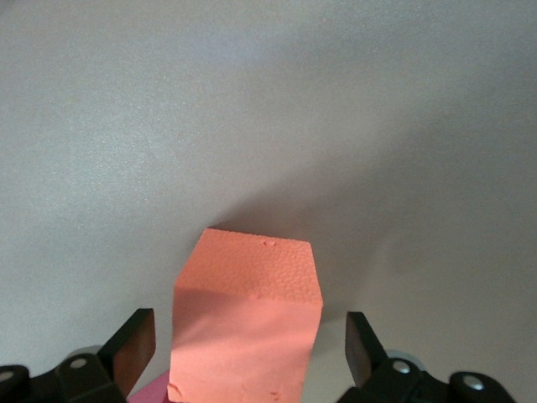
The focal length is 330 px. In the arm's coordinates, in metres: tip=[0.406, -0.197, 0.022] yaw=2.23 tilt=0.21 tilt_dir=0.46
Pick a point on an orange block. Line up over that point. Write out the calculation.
Orange block: pixel (248, 300)
Where the gripper would land: (250, 328)
Offset right in the image ~ 0.004 m
Offset up in the image ~ 0.036 m
Image right, in the arm's axes = (cos(yaw), sin(yaw)) = (cos(2.23), sin(2.23)) = (-0.612, 0.790)
Image up, in the arm's axes = (-sin(yaw), cos(yaw)) = (-0.790, -0.612)
Move = offset right * image right + offset up * image up = 0.004 * (-0.612, 0.790) + 0.036 * (-0.790, -0.612) = (-0.031, -0.019) m
Goal = tip + move = (0.406, -0.197) + (-0.031, -0.019) = (0.375, -0.216) m
Distance to move = sqrt((-0.031)**2 + (-0.019)**2) = 0.036 m
Lined up already (within 0.02 m)? 0.036 >= 0.02, so no
